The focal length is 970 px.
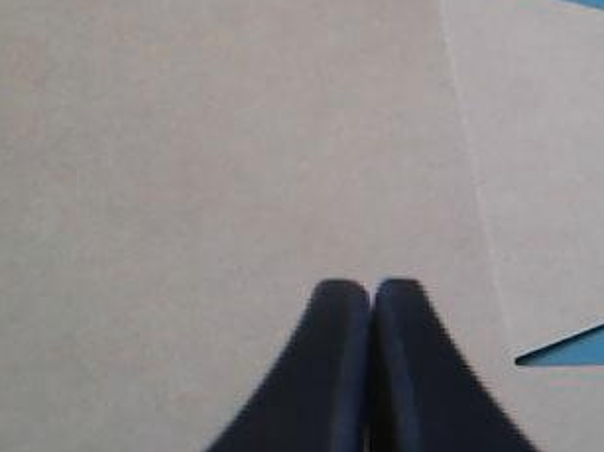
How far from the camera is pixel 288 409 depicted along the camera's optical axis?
9.1 centimetres

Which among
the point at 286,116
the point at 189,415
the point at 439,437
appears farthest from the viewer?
the point at 286,116

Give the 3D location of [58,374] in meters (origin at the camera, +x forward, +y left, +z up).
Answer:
(0.318, 0.075, -0.045)

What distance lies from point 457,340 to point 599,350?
49mm

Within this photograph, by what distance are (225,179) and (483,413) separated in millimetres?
272

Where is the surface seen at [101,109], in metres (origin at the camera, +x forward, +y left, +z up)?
(0.367, 0.075, 0.044)

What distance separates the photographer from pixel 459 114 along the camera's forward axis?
0.381 metres

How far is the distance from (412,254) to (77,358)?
117 millimetres

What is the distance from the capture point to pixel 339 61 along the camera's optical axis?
0.388 m

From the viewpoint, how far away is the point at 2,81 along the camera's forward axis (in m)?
0.369

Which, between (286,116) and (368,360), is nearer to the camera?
(368,360)

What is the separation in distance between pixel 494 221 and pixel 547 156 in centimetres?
3.9

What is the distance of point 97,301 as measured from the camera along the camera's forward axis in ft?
1.083

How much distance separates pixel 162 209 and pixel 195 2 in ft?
0.322

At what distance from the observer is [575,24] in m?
0.410

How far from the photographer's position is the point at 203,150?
36.2 centimetres

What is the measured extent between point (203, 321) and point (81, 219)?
5.7cm

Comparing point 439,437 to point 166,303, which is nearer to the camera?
point 439,437

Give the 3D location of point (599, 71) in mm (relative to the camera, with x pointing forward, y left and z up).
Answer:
(398, -125, 64)

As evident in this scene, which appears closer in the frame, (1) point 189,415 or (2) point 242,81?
(1) point 189,415

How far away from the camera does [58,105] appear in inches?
14.39

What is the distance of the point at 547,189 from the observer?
14.47 inches

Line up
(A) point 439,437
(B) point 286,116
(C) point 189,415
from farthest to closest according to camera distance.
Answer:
1. (B) point 286,116
2. (C) point 189,415
3. (A) point 439,437
